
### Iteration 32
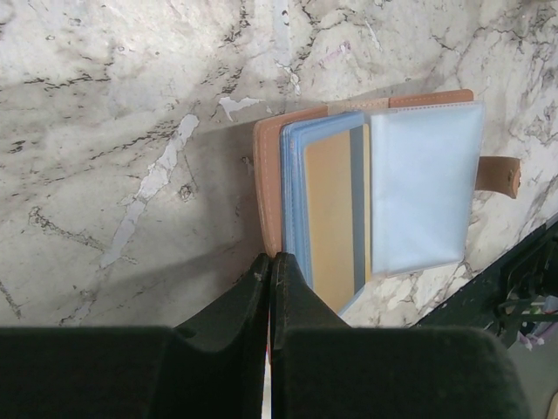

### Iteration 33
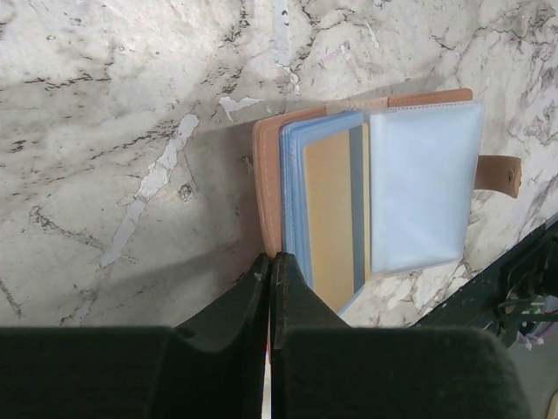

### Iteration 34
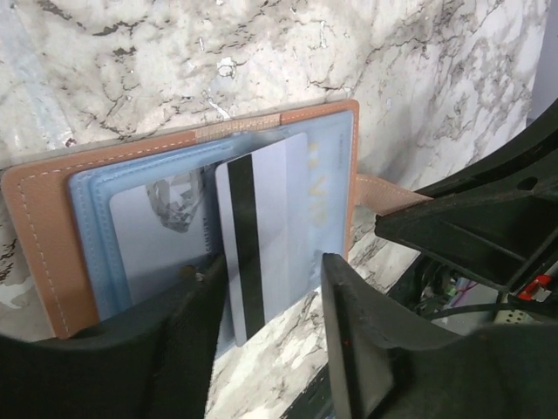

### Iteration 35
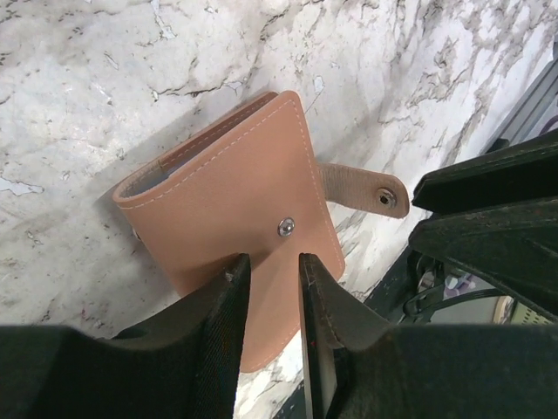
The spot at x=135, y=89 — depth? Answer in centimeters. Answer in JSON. {"result_cm": 11.9}
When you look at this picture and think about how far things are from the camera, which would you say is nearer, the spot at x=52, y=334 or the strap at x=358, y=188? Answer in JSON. {"result": "spot at x=52, y=334"}
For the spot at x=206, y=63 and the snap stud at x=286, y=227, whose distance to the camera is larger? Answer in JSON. {"result": "snap stud at x=286, y=227"}
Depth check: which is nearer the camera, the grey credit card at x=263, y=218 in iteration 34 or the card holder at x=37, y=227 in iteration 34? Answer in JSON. {"result": "card holder"}
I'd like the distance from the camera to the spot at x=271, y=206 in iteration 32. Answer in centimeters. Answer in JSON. {"result_cm": 13.6}
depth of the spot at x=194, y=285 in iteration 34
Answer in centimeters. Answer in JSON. {"result_cm": 10.6}
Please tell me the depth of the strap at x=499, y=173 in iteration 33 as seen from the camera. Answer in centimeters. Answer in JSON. {"result_cm": 22.3}
